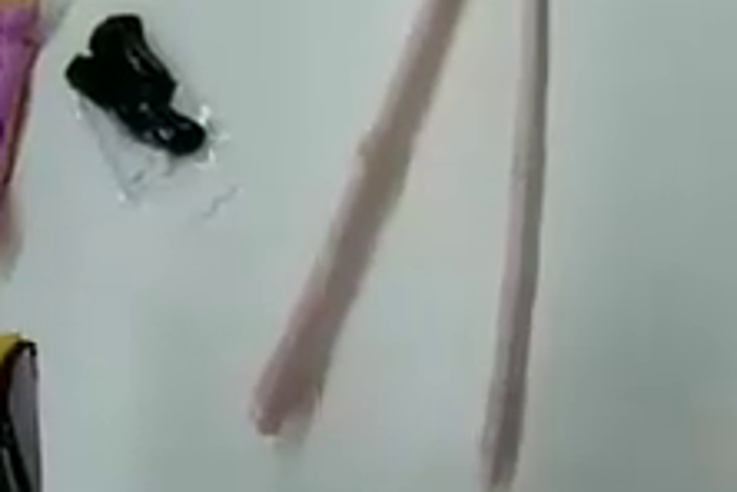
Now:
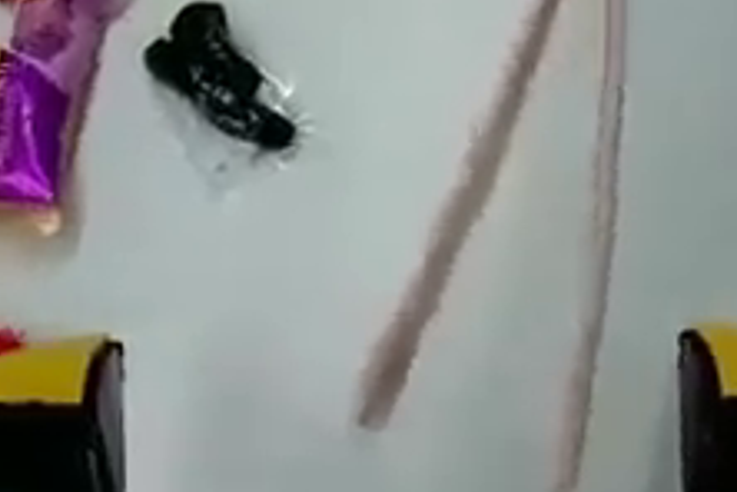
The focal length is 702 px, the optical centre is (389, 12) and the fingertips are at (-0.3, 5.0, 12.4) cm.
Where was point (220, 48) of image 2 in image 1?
[136, 59]
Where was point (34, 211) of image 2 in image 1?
out of view
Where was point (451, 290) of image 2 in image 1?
[371, 274]
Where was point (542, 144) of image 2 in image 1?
[462, 115]
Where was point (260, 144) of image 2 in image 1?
[173, 150]
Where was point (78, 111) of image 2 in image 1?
[12, 134]
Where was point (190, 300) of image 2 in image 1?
[113, 310]
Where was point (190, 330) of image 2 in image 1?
[112, 340]
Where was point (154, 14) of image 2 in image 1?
[76, 33]
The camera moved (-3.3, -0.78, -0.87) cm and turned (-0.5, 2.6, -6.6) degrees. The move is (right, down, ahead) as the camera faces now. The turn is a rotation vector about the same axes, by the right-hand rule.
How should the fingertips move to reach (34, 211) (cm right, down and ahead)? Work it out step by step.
In image 1: out of view, so can't triangulate
Estimated depth ≈ 16.3 cm
Right of the camera ≈ -9.3 cm
Down from the camera ≈ 5.2 cm
Offset = (right, down, depth) - fingertips = (-9.3, 5.2, 16.3) - (-0.3, 5.0, 12.4) = (-9.0, 0.2, 3.9) cm
Between the fingers? no
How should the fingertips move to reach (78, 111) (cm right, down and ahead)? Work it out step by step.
In image 1: (12, 134)
Lens distortion: too large to triangulate
Estimated depth ≈ 18.6 cm
Right of the camera ≈ -8.9 cm
Down from the camera ≈ 2.8 cm
Offset = (right, down, depth) - fingertips = (-8.9, 2.8, 18.6) - (-0.3, 5.0, 12.4) = (-8.6, -2.2, 6.2) cm
Between the fingers? no
